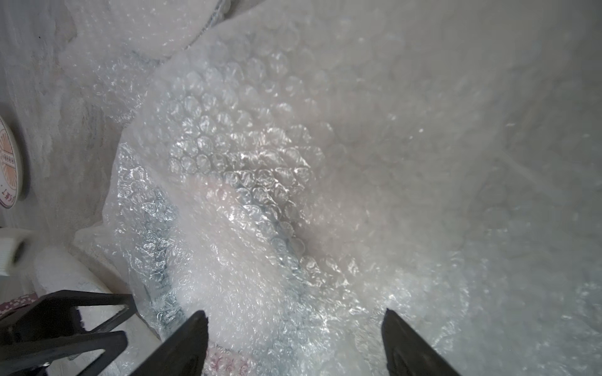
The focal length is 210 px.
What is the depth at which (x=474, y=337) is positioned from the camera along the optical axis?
13.1cm

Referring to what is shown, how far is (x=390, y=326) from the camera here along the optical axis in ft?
0.28

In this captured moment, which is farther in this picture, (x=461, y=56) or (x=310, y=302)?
(x=310, y=302)

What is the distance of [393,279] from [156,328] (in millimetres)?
282

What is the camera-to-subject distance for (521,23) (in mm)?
107

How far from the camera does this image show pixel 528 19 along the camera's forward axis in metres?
0.10

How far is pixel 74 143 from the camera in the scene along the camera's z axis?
12.47 inches

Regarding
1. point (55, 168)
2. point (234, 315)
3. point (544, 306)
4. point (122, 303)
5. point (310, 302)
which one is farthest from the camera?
point (55, 168)

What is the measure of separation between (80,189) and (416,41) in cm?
46.1

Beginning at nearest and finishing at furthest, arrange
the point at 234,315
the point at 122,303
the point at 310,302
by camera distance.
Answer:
the point at 310,302
the point at 234,315
the point at 122,303

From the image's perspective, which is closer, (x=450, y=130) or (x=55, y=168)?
(x=450, y=130)

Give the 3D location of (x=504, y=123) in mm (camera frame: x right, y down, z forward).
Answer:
(113, -35, 114)

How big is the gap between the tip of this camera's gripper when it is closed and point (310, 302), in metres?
0.09

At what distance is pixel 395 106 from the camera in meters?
0.13

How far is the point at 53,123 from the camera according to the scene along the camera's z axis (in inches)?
13.32

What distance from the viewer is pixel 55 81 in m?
0.32

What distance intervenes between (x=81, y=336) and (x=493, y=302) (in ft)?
1.01

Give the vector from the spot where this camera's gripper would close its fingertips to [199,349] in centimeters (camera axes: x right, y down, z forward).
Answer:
(-3.9, 0.8, -1.1)

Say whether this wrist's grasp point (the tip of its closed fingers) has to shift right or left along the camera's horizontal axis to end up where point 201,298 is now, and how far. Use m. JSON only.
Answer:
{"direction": "left", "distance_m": 0.103}

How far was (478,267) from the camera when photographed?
0.13 metres

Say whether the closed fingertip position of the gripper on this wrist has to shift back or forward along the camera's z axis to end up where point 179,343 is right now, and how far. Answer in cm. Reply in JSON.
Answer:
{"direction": "back", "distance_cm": 2.3}

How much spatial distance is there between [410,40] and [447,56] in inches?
0.89

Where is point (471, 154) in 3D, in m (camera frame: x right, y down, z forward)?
(0.101, -0.021, 0.121)

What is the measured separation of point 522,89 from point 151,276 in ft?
1.15

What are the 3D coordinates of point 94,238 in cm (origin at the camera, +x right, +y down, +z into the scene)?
(-30.9, 6.5, 32.4)

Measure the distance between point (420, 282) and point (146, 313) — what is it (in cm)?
30.4
